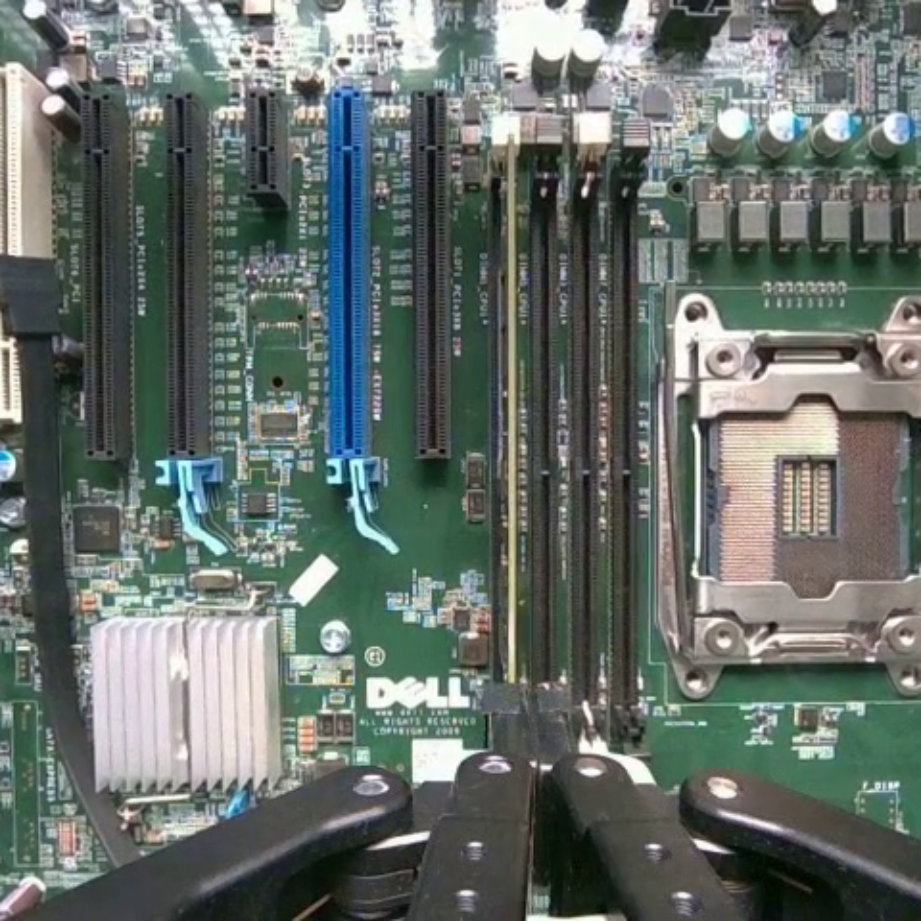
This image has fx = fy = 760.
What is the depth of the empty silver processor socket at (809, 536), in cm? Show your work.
Real size ≈ 8.4 cm
Opposite edges: (809, 330), (809, 664)
Size in pixels = 664 - 330 = 334 px
Depth = focal length * real size / size in pixels = 760 * 8.4 / 334 = 19.1 cm
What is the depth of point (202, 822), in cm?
19.3
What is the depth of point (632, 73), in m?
0.192
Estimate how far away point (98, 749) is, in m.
0.184
